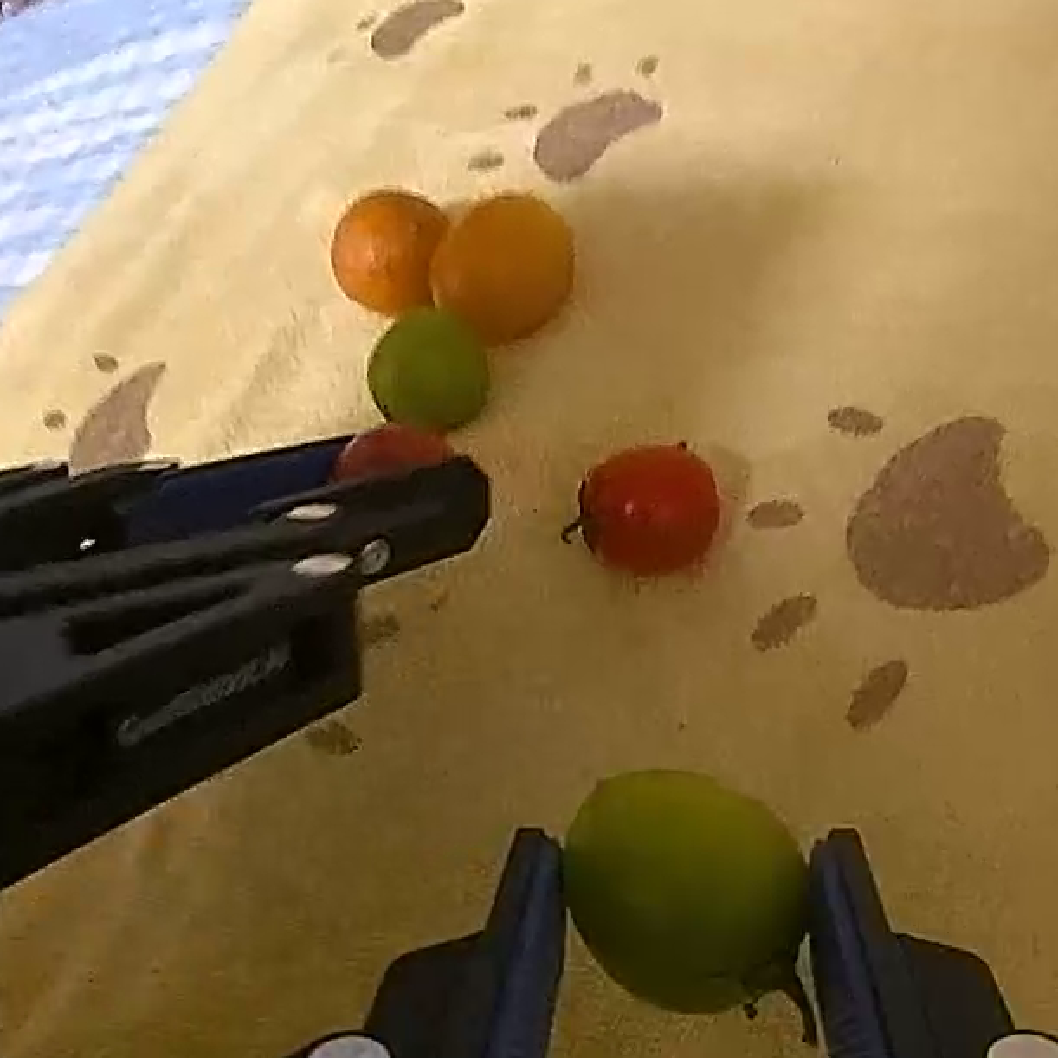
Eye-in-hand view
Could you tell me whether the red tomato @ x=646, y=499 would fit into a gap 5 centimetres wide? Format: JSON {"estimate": true}
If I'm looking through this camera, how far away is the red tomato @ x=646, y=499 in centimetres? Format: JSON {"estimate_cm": 20.4}
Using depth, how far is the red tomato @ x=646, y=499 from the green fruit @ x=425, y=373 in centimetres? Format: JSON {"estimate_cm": 7.0}
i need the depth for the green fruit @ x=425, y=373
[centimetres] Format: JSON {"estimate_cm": 23.7}
